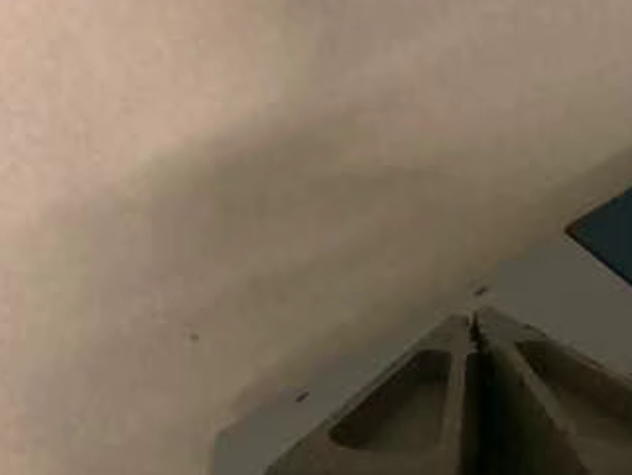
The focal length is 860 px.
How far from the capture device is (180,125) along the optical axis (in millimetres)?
204

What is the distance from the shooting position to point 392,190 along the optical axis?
0.686 ft

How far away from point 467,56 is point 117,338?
0.11 metres

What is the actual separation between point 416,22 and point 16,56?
0.299ft

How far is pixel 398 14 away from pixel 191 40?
0.05 m

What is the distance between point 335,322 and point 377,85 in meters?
0.06

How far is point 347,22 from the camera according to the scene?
198mm

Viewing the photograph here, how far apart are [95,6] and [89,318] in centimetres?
7.5

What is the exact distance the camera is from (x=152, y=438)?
0.744ft

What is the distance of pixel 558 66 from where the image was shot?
0.658 feet

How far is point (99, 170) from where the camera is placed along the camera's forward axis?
0.679 feet

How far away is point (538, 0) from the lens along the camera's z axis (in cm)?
19.6

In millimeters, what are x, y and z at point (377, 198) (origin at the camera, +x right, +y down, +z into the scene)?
(16, -10, 209)

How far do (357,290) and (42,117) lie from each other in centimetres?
8.5

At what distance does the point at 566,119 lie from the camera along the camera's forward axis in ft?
0.67

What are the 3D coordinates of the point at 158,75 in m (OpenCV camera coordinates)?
(-0.036, -0.038, 0.201)

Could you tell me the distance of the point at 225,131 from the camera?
8.05 inches

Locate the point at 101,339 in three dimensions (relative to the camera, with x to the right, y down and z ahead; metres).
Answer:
(-0.052, 0.025, 0.219)
